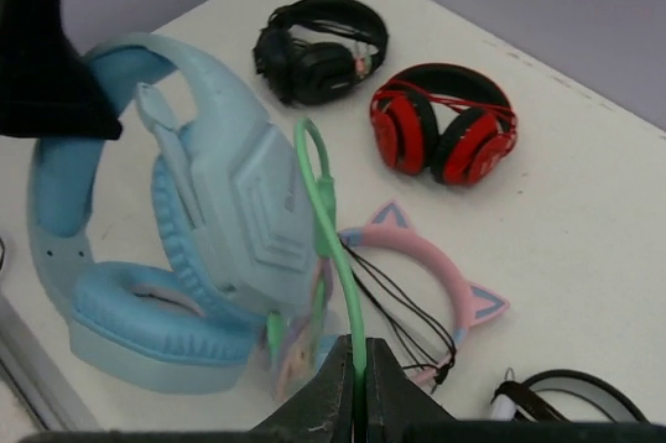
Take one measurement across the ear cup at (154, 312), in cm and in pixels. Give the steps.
True size: about 10.7 cm
Endpoints: (78, 279), (249, 354)
Apparent size = sqrt((249 - 78)^2 + (354 - 279)^2) = 187 px
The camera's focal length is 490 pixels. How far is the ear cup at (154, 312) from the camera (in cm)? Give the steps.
Depth = focal length * true size / apparent size = 490 * 10.7 / 187 = 28.0 cm
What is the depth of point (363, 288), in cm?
50.4
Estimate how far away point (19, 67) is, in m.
0.25
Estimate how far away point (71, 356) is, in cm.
47.8
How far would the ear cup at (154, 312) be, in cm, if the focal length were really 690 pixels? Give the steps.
Depth = focal length * true size / apparent size = 690 * 10.7 / 187 = 39.5 cm
